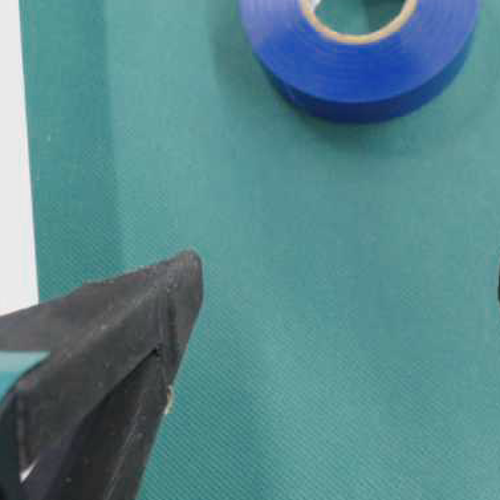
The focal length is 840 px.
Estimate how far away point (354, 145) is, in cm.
26.2
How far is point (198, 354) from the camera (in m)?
0.25
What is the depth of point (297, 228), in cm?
25.7
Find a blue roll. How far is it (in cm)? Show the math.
Location: (377, 77)
Edges: (244, 24), (475, 24)
Size in pixels = 475 - 244 = 231 px
Real size ~ 6.9 cm
Distance from the camera = focal length * real size / size in pixels = 840 * 6.9 / 231 = 25.1 cm
